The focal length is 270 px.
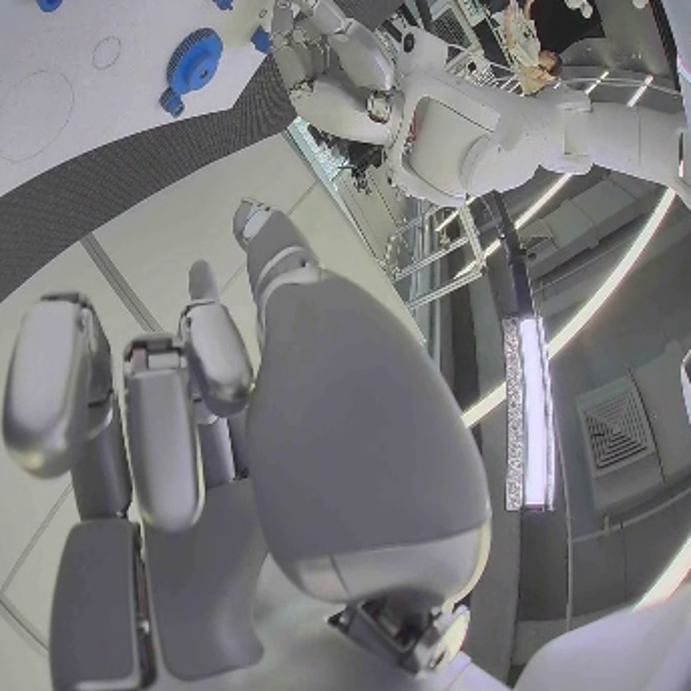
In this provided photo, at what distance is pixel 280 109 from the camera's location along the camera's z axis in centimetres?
52.4

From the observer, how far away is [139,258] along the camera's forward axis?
776 millimetres

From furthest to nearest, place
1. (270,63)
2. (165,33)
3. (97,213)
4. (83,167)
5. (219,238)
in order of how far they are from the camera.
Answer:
(219,238) → (270,63) → (97,213) → (83,167) → (165,33)

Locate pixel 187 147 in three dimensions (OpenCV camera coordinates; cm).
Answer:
(-23.8, -25.1, 32.7)

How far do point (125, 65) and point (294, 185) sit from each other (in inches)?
48.85

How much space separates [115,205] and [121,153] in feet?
0.321

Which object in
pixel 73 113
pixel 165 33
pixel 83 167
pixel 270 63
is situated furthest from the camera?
pixel 270 63

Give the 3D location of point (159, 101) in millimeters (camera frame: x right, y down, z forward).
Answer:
(-182, -204, 186)

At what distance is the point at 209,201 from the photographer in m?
0.995

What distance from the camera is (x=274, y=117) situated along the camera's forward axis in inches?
21.36

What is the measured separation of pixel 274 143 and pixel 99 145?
3.933ft

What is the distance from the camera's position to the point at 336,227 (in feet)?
4.496

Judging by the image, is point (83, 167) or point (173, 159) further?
point (173, 159)

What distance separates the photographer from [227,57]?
8.63 inches

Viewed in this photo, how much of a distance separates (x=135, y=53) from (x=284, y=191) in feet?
3.947

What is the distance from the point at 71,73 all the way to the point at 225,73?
0.703ft

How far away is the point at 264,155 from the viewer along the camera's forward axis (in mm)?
1140

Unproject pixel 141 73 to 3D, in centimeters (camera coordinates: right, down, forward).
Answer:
(-16.3, -18.7, 13.6)

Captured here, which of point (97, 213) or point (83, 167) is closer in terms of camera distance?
point (83, 167)

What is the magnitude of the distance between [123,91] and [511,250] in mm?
862

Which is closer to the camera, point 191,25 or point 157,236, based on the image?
point 191,25

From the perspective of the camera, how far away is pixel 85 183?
17.4 centimetres

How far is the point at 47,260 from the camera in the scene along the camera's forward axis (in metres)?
0.185
